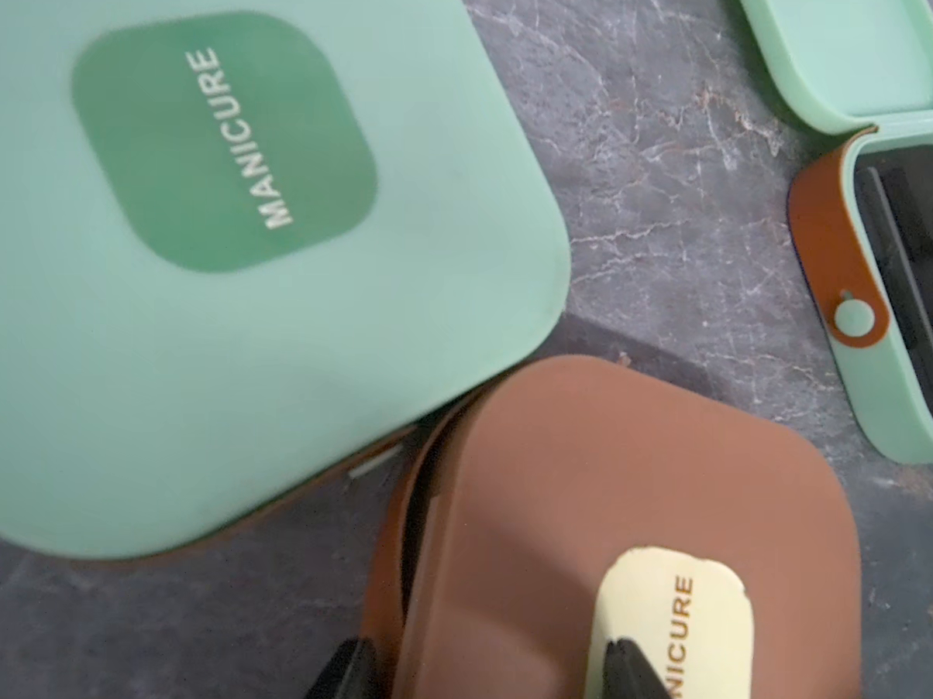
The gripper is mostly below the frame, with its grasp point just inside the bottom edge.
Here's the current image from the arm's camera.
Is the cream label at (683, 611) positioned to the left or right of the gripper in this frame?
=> right
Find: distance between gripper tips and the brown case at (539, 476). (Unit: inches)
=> 1.4
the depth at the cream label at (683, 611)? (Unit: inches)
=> 4.1
